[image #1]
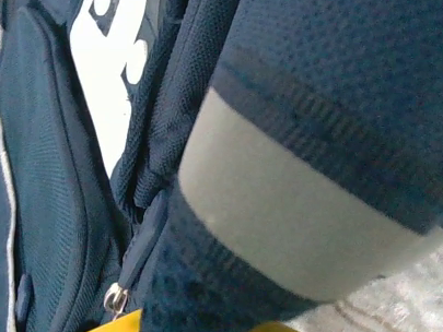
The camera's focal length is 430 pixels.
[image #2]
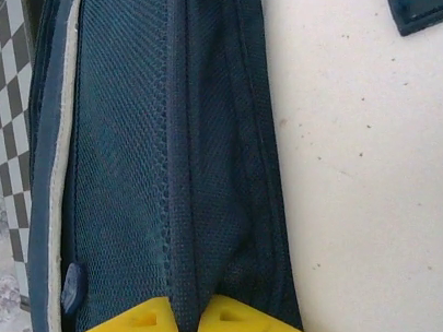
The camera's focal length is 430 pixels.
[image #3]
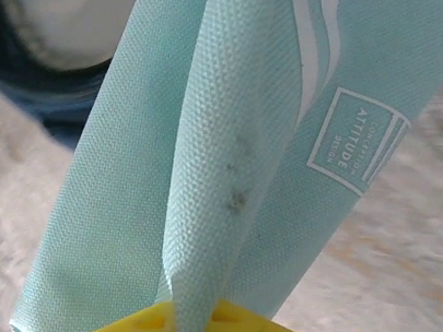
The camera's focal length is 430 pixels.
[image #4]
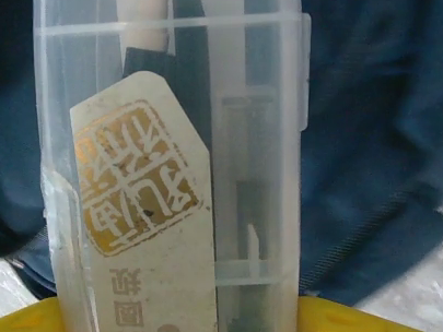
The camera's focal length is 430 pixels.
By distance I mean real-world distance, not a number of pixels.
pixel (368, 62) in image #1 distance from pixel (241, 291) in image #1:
0.031 m
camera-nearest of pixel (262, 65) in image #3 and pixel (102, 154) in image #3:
Pixel (262, 65) in image #3
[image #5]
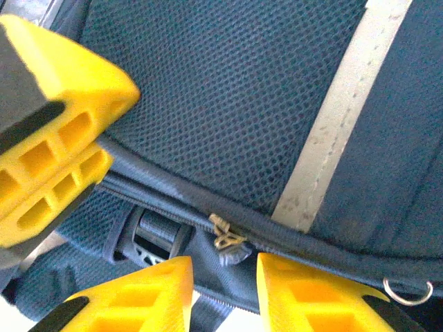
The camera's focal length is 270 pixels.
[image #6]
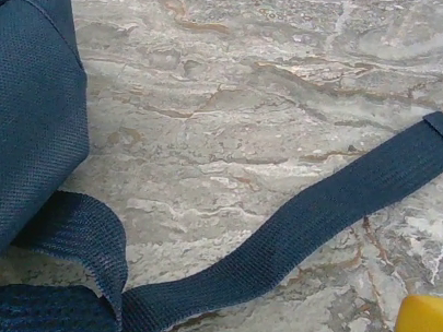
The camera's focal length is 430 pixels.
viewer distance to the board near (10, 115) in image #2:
0.450 m
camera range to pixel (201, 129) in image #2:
0.088 m
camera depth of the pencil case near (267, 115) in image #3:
0.083 m
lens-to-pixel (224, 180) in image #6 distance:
0.184 m
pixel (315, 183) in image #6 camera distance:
0.188 m
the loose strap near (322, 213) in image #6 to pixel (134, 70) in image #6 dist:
0.119 m
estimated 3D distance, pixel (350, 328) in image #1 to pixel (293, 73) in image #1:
0.172 m
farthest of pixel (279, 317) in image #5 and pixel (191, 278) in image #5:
Pixel (191, 278) in image #5
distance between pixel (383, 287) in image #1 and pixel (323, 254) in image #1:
0.147 m
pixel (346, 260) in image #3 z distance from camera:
0.254 m
